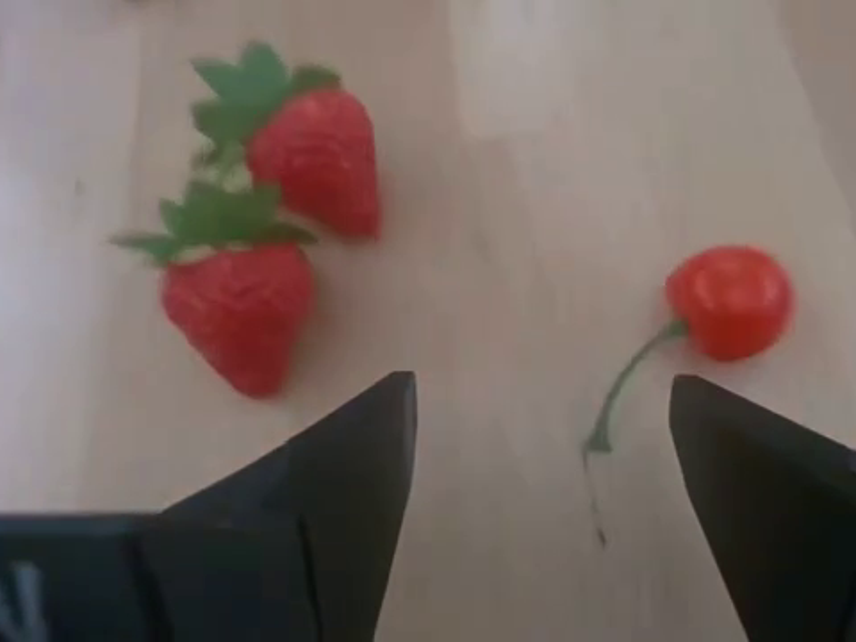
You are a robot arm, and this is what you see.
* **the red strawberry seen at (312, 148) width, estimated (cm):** 3
